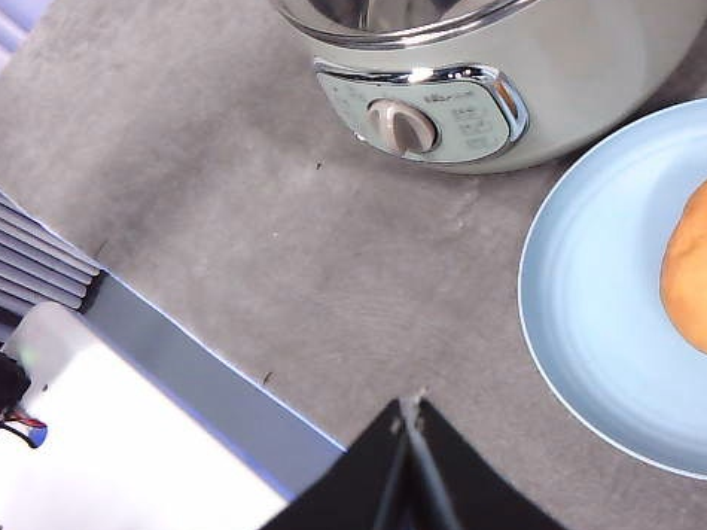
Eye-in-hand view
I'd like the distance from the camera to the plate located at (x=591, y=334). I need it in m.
0.350
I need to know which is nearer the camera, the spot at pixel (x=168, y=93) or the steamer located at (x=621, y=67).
steamer located at (x=621, y=67)
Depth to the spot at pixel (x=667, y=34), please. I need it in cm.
33.9
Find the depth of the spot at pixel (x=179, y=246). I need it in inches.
21.1
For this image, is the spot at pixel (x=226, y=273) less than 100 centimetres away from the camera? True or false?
true
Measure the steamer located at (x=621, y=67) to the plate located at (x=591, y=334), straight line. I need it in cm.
13.9
